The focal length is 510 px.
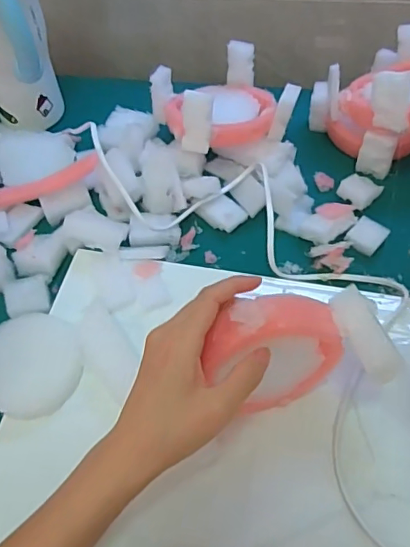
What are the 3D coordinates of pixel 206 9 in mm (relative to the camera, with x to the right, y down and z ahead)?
(2, -370, 684)

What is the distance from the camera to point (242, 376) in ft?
0.986

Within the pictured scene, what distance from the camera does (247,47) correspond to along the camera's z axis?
51.7cm

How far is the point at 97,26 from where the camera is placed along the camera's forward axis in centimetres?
73.8

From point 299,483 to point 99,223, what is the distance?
26.2 cm

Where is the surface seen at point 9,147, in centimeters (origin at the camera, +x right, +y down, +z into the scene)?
(-21.6, -13.9, 54.6)

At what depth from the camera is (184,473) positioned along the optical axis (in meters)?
0.357

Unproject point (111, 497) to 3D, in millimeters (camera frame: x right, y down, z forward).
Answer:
(-51, 122, 293)

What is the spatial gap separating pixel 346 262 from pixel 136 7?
0.506 m

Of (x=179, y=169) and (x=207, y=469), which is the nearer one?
(x=207, y=469)

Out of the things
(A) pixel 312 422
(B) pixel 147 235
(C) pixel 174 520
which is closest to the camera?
(C) pixel 174 520

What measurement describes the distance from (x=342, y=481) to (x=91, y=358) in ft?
0.666

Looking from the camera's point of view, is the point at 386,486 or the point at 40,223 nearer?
the point at 386,486

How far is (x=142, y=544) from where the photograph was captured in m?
0.339

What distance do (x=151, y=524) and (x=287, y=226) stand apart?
273 mm

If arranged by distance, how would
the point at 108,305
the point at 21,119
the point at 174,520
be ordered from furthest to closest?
the point at 21,119 > the point at 108,305 > the point at 174,520

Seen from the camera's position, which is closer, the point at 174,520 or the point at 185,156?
the point at 174,520

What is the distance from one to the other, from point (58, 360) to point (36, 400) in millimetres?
33

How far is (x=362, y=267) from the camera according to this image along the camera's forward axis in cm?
45.4

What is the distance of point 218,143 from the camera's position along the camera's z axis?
48.7 centimetres

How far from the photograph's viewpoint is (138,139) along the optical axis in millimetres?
505

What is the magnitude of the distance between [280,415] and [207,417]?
10.7 centimetres

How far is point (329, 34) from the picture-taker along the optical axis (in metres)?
0.686
